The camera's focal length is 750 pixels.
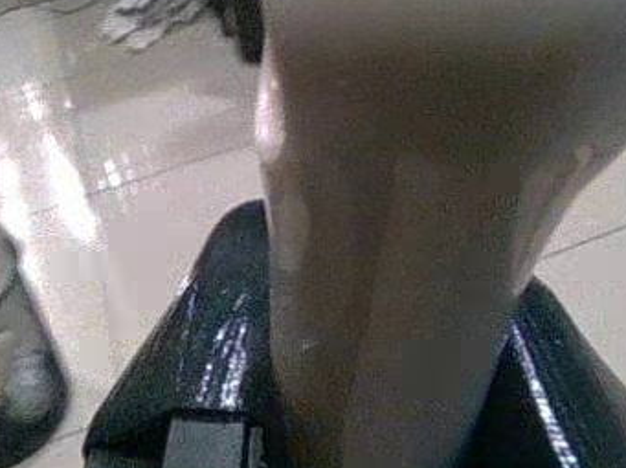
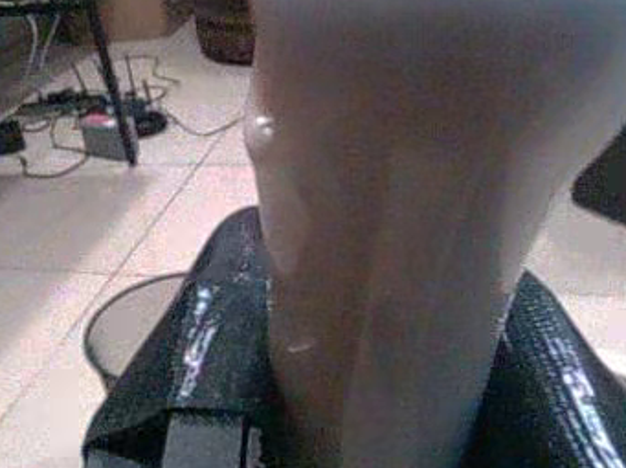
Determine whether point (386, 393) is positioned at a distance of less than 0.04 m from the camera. No
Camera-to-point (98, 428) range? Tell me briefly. Close to 0.066 m.
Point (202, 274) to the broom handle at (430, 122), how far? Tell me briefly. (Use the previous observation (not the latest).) About 0.027 m.
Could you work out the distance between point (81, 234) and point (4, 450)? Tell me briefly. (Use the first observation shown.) approx 0.430 m
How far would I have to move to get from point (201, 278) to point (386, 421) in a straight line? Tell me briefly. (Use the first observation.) Around 0.023 m, point to point.
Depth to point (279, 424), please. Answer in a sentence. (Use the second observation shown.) The camera is 0.066 m from point (279, 424).
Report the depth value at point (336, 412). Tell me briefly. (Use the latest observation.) Around 0.063 m.
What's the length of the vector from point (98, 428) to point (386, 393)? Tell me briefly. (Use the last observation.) Roughly 0.025 m.
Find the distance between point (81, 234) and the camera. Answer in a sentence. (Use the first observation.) I'd say 1.231 m.
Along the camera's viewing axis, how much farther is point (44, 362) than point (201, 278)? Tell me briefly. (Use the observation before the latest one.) Estimated 0.831 m.
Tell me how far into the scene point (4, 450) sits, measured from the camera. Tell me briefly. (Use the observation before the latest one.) 0.884 m or so.
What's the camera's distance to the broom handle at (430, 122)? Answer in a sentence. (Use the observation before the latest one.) It's about 0.061 m away.
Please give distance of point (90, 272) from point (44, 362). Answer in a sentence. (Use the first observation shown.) It comes to 0.267 m.
